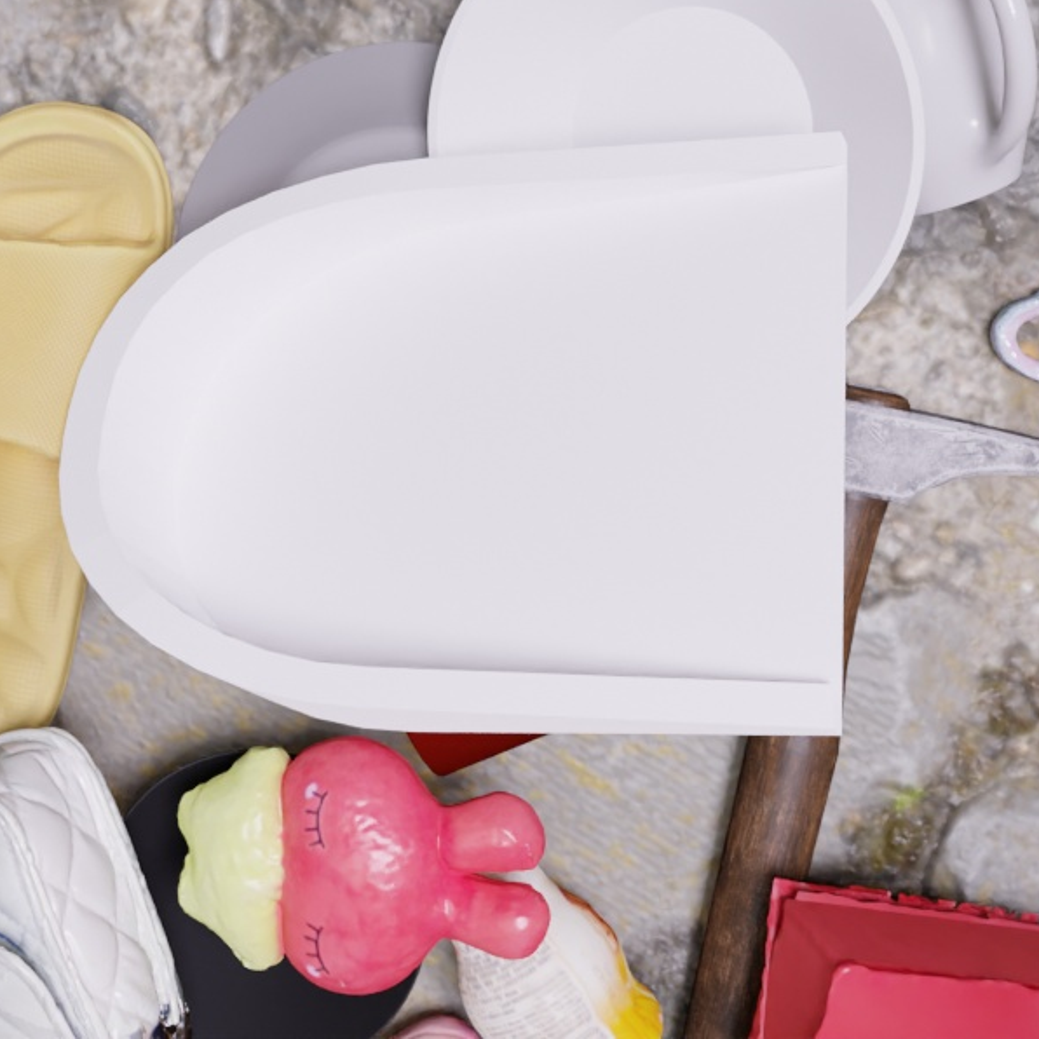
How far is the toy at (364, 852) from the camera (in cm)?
55.9
